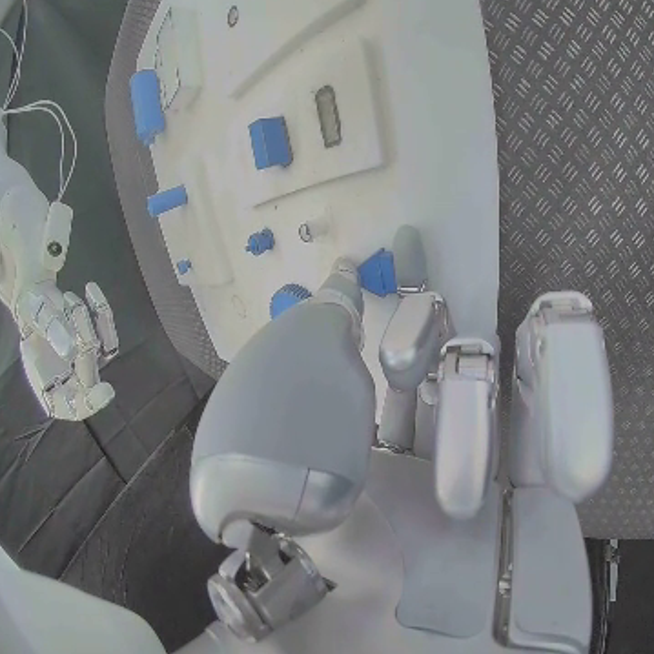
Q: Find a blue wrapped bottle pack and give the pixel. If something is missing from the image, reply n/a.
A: n/a
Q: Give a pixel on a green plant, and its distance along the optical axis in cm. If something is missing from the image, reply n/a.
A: n/a
